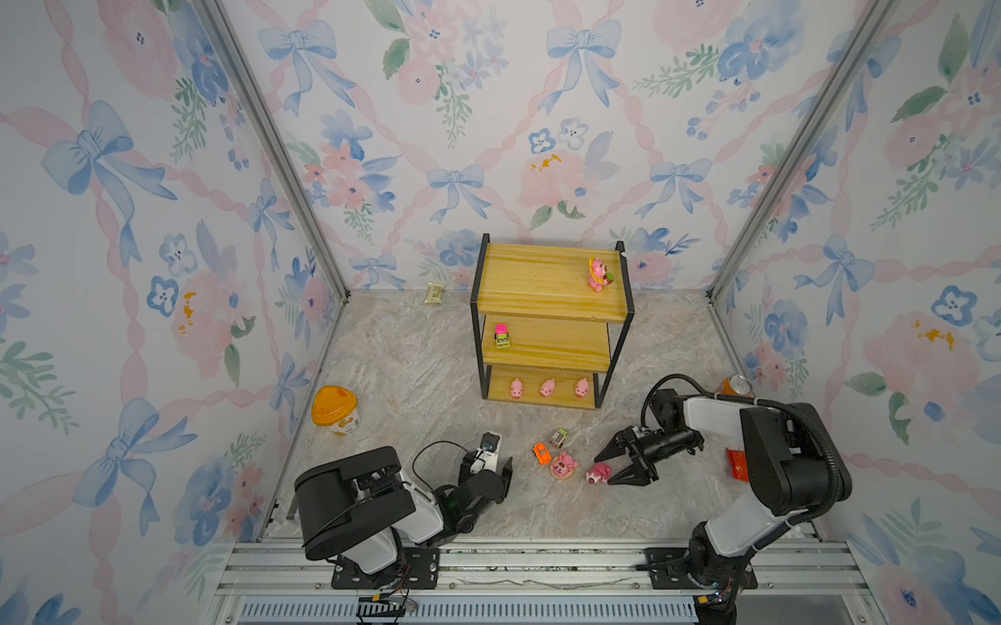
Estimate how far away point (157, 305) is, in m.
0.585
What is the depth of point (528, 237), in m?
1.109
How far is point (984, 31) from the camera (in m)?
0.557
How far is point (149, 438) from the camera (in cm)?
57.9
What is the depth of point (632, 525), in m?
0.809
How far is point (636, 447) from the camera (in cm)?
78.6
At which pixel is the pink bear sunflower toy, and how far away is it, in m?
(599, 277), 0.724 m
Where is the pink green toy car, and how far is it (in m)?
(502, 335), 0.860 m
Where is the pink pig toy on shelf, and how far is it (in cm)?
(582, 389), 97.6 cm
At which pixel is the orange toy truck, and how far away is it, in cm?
(544, 457), 88.1 cm
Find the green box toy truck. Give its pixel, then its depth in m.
(560, 435), 0.899 m
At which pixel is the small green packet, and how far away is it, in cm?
(434, 296), 120.0 cm
